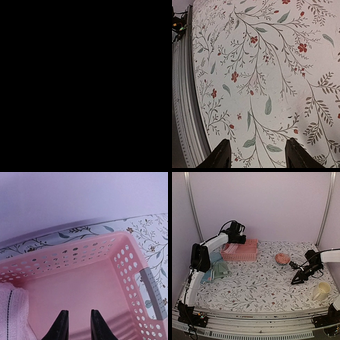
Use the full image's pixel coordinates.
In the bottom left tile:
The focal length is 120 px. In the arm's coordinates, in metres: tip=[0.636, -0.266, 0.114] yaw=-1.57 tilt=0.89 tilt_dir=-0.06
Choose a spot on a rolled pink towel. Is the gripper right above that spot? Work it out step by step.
Rolled pink towel: at (5, 312)
Spot straight below the gripper: (74, 310)
Offset right in the picture ≈ -0.104 m
Offset up in the picture ≈ -0.011 m
Picture right, in the arm's axes = (cos(yaw), sin(yaw)) = (cos(-1.57), sin(-1.57)) = (0.001, -1.000)
Picture up, in the arm's axes = (-sin(yaw), cos(yaw)) = (1.000, 0.001)
Move = offset right × picture right + offset up × picture up = -0.104 × (0.001, -1.000) + (-0.011) × (1.000, 0.001) = (-0.011, 0.104) m
Target = tip + move = (0.636, -0.266) + (-0.011, 0.104) = (0.625, -0.162) m
Length of the move = √((-0.011)² + 0.104²) = 0.105 m
Lined up (within 0.02 m)? 0.105 ≥ 0.02, so no
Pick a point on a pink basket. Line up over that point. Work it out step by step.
Pink basket: at (126, 273)
Spot straight below the gripper: (74, 310)
Offset right in the picture ≈ 0.084 m
Offset up in the picture ≈ 0.058 m
Picture right, in the arm's axes = (cos(yaw), sin(yaw)) = (cos(-1.57), sin(-1.57)) = (0.001, -1.000)
Picture up, in the arm's axes = (-sin(yaw), cos(yaw)) = (1.000, 0.001)
Move = offset right × picture right + offset up × picture up = 0.084 × (0.001, -1.000) + 0.058 × (1.000, 0.001) = (0.058, -0.084) m
Target = tip + move = (0.636, -0.266) + (0.058, -0.084) = (0.694, -0.350) m
Length of the move = √(0.058² + (-0.084)²) = 0.102 m
Already lined up (within 0.02 m)? 0.102 ≥ 0.02, so no
